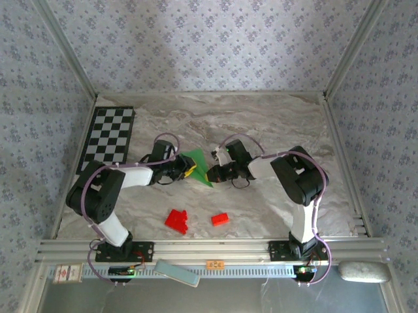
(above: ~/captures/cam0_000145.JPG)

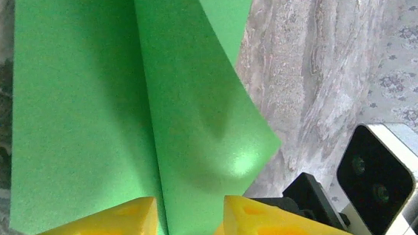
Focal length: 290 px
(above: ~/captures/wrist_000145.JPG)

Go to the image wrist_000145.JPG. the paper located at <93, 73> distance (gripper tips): 52mm.
